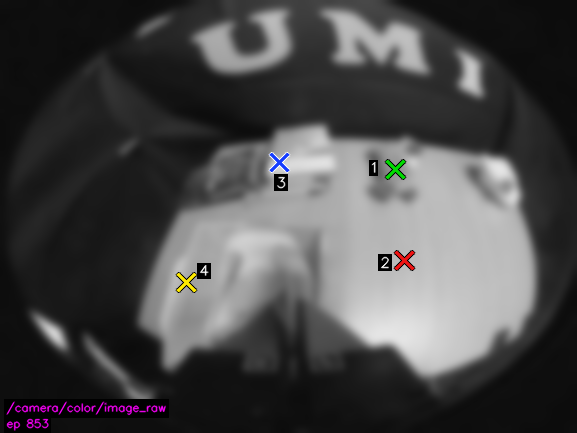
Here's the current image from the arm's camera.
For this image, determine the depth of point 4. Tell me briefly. Its depth is about 9.9 in.
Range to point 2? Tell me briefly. 13.7 in from the camera.
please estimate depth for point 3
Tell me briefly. Close to 18.2 in.
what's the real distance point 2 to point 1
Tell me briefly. Looks like 9.9 in.
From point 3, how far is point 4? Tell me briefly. About 14.2 in, straight-line.
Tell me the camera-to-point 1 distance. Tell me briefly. 16.7 in or so.
